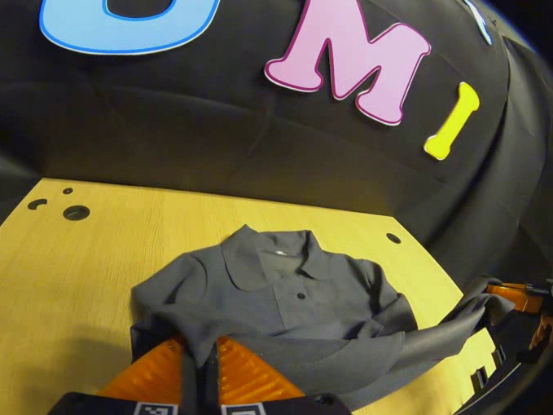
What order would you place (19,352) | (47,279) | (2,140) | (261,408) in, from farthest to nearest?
1. (2,140)
2. (47,279)
3. (19,352)
4. (261,408)

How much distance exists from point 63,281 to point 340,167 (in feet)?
2.04

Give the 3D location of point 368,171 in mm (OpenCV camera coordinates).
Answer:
(249, -106, 659)

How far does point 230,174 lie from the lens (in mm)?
564

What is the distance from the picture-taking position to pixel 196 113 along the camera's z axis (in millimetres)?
427

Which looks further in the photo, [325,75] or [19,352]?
[325,75]

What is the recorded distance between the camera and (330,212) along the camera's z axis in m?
0.73

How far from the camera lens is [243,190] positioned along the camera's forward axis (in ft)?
2.01

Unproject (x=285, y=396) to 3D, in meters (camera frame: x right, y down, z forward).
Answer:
(0.010, 0.082, 0.077)

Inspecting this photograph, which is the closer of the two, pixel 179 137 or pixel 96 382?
pixel 96 382

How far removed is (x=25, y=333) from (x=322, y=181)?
67.4 cm

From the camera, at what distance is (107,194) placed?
0.47 meters

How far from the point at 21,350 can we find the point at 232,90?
1.778 feet

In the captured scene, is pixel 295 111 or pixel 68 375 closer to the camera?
pixel 68 375

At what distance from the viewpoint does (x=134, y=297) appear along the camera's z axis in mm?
285

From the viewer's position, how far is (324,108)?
48.8 centimetres

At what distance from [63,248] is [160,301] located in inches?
7.80

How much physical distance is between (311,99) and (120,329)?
0.53 m

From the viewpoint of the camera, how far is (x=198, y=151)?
494 mm

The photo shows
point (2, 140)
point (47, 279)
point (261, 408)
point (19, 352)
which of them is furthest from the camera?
point (2, 140)

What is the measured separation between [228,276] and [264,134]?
1.028 feet

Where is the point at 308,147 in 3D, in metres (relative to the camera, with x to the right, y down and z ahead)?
(0.074, -0.146, 0.553)

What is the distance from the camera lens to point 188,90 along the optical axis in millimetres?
387
